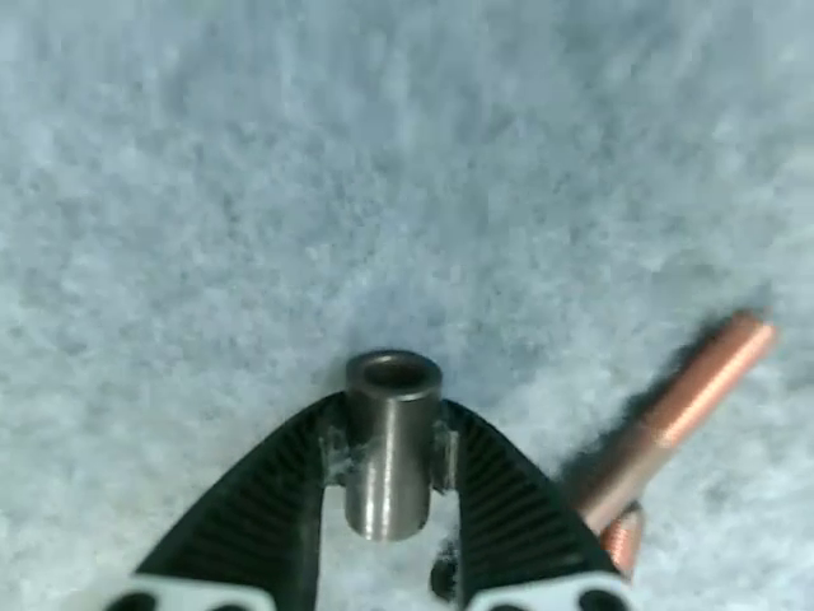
Input: the sleeve at (392, 460) how wide
Measure in mm. Just the number.
Output: 17
Input: Checking: how far is the nearby bolt at (681, 407) from the sleeve at (392, 460) in mm? Just the number.
Output: 57
Input: What's the biggest dimension of the sleeve at (392, 460) in mm? Just the number.
Output: 38
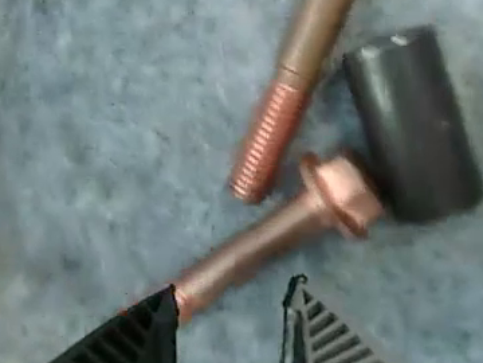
Input: Checking: how far is the loose black sleeve at (413, 127) from the copper bolt at (287, 229) in mm? Just the number.
Output: 33
Input: What's the biggest dimension of the loose black sleeve at (413, 127) in mm? Just the number.
Output: 35
